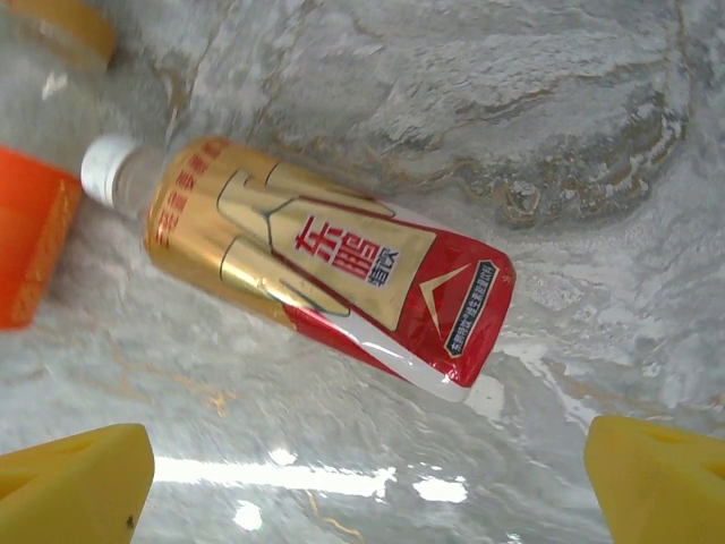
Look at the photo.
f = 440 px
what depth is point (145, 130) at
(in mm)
228 mm.

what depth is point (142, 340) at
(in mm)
230 mm.

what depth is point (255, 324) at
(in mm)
228 mm.

